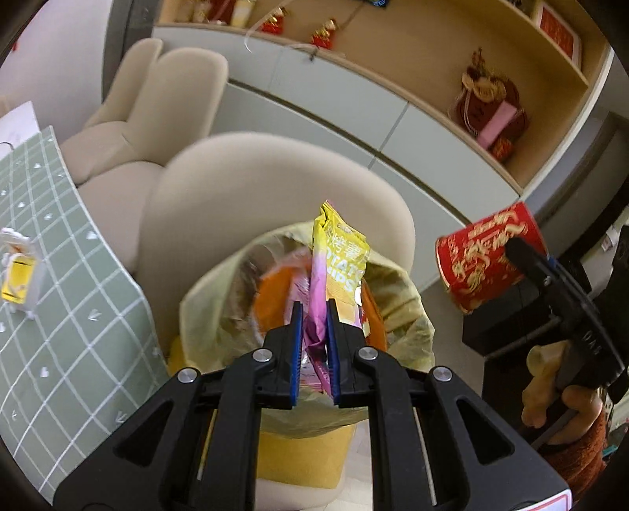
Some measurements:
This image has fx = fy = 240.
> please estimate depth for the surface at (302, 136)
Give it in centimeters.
71.4 centimeters
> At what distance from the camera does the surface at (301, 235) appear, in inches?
10.8 inches
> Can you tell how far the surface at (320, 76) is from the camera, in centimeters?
56.5 centimeters
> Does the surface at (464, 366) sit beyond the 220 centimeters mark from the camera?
No
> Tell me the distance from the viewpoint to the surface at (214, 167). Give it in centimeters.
23.0 centimeters
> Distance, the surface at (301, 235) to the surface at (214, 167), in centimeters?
12.3 centimeters
